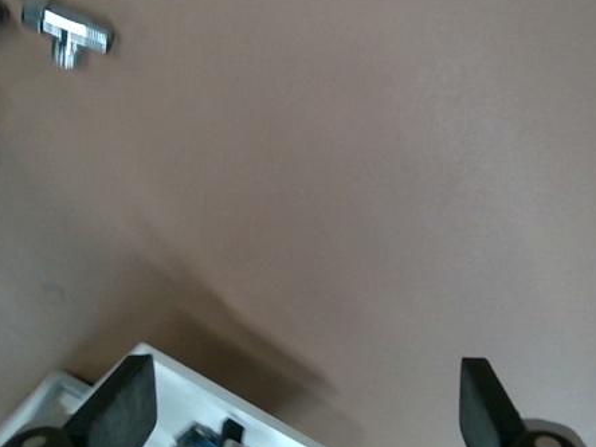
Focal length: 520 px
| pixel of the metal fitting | (67, 27) |
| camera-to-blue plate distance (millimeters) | Not visible. |
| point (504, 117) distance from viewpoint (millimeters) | 396 |
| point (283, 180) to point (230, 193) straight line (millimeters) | 49 |
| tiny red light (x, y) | No tiny red light in view. |
